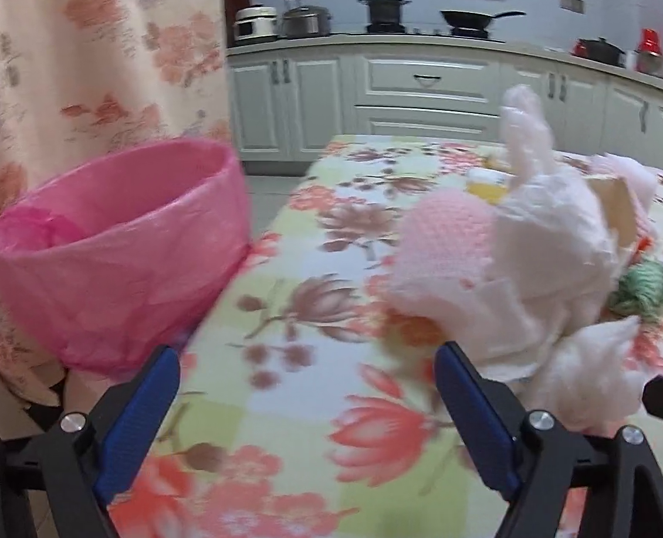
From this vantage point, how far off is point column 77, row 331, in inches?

About 8 inches.

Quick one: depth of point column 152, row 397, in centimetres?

About 9 centimetres.

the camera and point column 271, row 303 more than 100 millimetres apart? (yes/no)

Yes.

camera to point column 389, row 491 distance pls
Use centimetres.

About 14 centimetres.

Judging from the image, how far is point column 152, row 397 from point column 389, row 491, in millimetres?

About 110 millimetres.

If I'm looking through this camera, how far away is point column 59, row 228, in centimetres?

About 29 centimetres.

